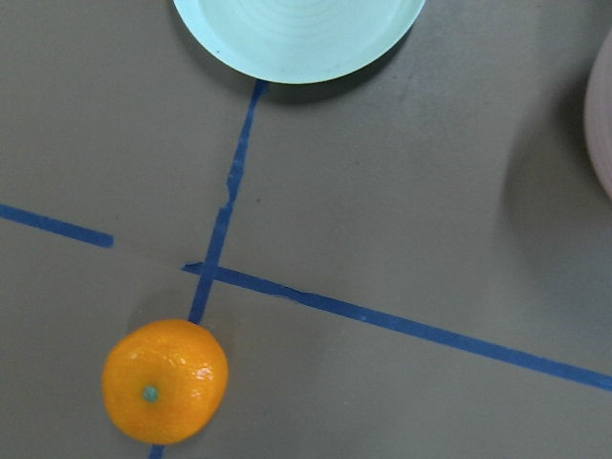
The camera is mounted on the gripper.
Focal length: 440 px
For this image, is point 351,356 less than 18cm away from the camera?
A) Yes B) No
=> B
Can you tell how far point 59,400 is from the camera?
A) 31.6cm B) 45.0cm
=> A
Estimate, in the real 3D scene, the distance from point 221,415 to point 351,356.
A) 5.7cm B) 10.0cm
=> B
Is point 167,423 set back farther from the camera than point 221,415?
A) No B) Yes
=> A
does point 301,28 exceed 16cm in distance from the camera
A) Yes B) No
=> A
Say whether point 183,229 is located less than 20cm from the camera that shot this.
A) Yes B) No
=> B
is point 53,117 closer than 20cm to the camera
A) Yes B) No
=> B
